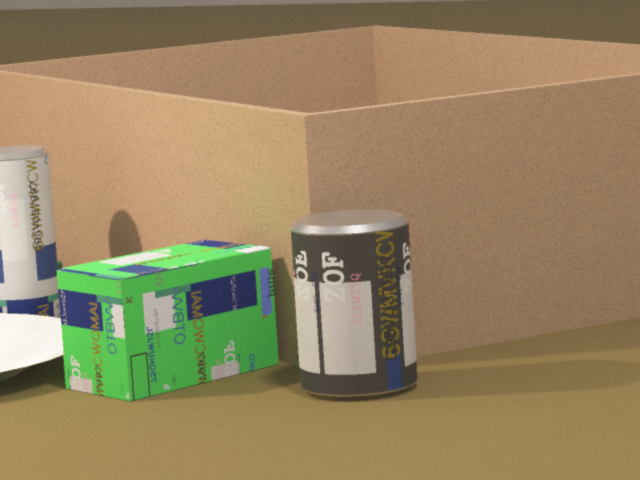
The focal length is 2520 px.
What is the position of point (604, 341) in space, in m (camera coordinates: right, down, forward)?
(0.191, 0.068, 1.695)

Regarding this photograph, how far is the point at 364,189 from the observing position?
1.651 metres

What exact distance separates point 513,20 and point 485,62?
233.0cm

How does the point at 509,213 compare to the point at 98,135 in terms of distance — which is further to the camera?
the point at 98,135

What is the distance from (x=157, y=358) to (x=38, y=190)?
267mm

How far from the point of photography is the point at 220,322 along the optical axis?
164.9 centimetres

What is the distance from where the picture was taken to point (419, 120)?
5.463ft

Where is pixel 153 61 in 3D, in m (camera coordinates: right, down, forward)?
(-0.146, -0.157, 2.217)

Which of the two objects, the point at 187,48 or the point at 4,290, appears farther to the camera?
the point at 187,48

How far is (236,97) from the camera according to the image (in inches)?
88.99

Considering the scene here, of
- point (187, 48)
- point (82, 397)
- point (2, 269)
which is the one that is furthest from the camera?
point (187, 48)

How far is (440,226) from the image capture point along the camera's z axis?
5.518ft

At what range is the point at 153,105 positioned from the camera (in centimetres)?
182.6

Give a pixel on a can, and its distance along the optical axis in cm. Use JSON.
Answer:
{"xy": [354, 304], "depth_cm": 155.1}

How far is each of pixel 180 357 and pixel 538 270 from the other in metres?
0.264

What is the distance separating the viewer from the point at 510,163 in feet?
5.588

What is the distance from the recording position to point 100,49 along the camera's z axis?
14.453 feet

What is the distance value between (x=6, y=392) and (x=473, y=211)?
0.333 m
